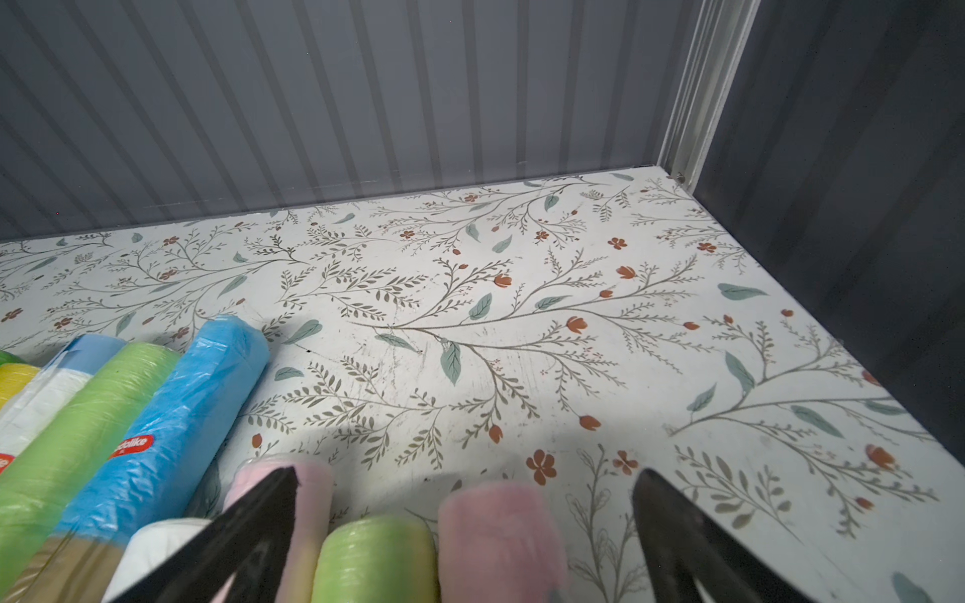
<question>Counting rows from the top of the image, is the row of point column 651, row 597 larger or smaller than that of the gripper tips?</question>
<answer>larger</answer>
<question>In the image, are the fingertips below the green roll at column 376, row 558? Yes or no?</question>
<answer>no</answer>
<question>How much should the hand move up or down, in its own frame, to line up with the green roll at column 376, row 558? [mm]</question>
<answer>down by 58 mm</answer>
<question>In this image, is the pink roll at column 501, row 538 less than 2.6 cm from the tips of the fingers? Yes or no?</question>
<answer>no</answer>
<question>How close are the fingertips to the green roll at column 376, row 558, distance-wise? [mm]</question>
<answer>70 mm</answer>
